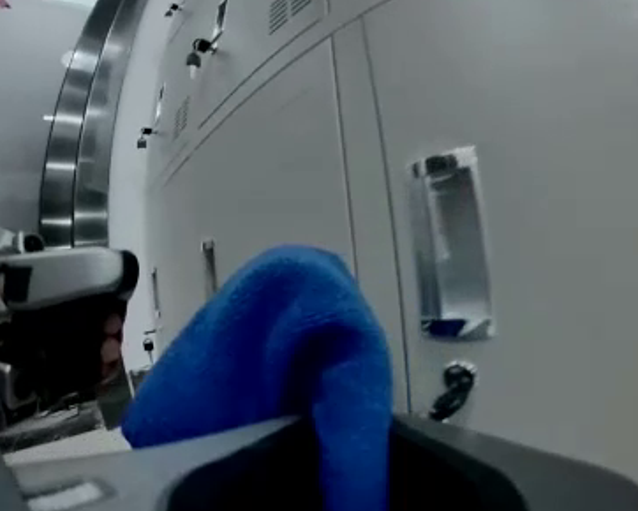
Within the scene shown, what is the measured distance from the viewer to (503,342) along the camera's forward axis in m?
0.120

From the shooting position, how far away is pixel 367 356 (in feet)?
0.290

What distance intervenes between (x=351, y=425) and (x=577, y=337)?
12.1 cm

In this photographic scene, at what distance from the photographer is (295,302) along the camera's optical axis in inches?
3.81

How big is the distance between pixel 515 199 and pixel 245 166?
25.7 centimetres

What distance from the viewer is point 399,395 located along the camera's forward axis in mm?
161

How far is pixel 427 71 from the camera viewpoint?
0.151 m

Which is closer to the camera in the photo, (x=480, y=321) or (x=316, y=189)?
(x=480, y=321)

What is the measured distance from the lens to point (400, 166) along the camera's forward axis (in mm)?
165

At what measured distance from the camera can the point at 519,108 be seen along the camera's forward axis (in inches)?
4.54

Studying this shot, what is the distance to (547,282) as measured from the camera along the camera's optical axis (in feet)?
0.350

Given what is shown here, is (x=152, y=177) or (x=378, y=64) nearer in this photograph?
(x=378, y=64)

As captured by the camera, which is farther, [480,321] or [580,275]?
[480,321]

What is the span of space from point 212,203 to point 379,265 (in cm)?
25.6

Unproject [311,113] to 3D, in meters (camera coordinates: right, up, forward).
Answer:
(-0.009, 0.124, 0.221)

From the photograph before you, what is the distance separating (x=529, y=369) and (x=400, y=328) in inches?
3.20

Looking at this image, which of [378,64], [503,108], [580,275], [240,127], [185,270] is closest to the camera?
[580,275]

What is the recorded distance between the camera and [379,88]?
17.6 cm

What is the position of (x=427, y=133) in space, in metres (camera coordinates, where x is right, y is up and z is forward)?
(0.066, 0.079, 0.153)

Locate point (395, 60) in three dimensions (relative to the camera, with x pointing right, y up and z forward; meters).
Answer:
(0.051, 0.143, 0.167)

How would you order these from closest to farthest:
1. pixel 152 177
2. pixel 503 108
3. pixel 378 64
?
pixel 503 108 → pixel 378 64 → pixel 152 177

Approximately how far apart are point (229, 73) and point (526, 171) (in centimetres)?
38.0

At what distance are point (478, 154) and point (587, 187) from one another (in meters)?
0.062
